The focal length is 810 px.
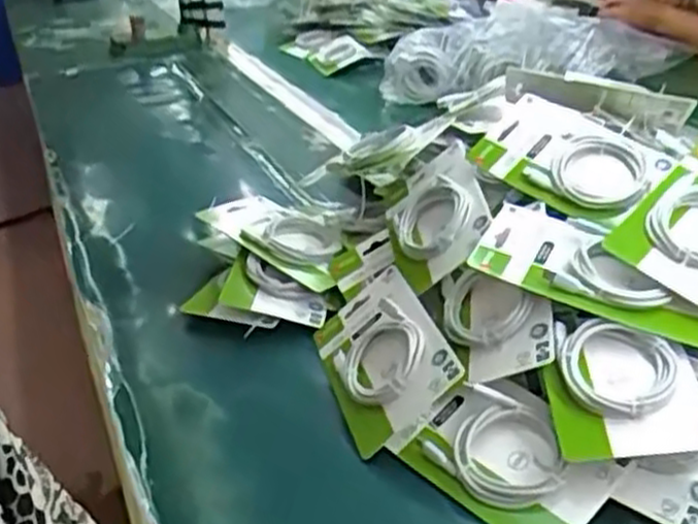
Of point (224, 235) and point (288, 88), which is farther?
point (288, 88)

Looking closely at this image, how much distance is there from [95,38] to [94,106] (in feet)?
0.817

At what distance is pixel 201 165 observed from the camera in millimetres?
1349

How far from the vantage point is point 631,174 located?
706 millimetres

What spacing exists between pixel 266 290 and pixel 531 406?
0.290 m

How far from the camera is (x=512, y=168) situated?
2.417 ft

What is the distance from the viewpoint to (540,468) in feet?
1.812

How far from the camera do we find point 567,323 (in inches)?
24.01

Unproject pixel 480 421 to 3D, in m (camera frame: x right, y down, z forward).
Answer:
(0.095, 0.115, 0.581)

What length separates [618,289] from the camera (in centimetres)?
60.6

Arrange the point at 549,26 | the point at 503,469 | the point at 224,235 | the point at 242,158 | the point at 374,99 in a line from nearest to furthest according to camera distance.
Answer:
the point at 503,469, the point at 224,235, the point at 242,158, the point at 549,26, the point at 374,99

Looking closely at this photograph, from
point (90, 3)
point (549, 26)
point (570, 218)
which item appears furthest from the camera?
point (90, 3)

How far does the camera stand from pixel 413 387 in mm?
611

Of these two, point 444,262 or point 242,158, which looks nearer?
point 444,262

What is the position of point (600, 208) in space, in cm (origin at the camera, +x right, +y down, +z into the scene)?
(21.6, -4.5, 69.0)

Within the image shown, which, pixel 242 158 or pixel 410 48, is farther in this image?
pixel 410 48

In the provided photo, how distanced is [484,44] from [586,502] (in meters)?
1.060

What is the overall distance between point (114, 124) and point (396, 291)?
1.111 m

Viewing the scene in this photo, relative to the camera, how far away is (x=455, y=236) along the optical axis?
686 mm

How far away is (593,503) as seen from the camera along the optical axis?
0.533m

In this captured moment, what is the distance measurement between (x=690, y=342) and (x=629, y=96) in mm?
327

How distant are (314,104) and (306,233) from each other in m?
0.737

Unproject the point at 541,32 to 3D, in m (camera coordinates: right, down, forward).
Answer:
(0.329, -0.392, 1.375)
